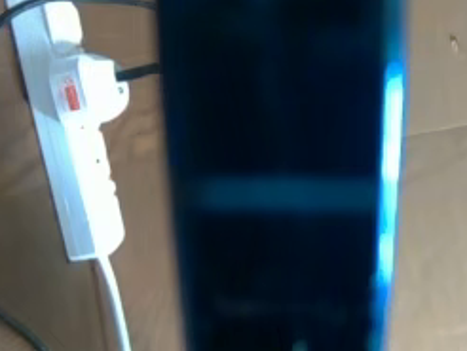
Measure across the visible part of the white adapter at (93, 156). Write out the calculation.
True size: about 19.2 cm
Opposite edges: (56, 3), (116, 248)
Size in the image = sqrt((116 - 56)^2 + (248 - 3)^2) = 252 px
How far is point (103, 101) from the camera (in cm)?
44.4
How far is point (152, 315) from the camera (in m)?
0.588
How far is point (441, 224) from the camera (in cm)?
86.7
